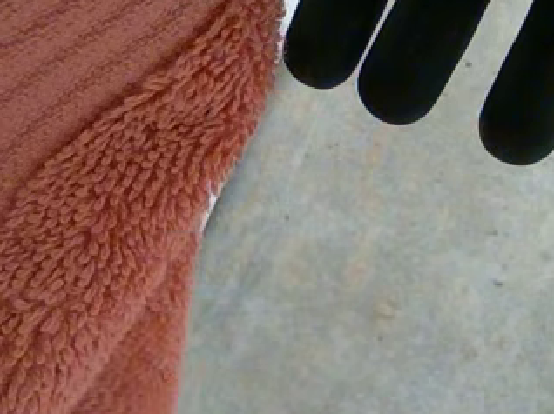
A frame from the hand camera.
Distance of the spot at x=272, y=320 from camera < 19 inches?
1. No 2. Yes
1.
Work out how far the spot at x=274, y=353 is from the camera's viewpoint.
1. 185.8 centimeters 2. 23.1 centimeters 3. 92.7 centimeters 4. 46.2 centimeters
3.
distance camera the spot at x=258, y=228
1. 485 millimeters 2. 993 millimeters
2.
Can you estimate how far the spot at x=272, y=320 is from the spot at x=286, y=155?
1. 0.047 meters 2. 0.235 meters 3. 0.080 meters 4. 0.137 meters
2.
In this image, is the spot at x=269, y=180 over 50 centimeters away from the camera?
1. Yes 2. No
1.
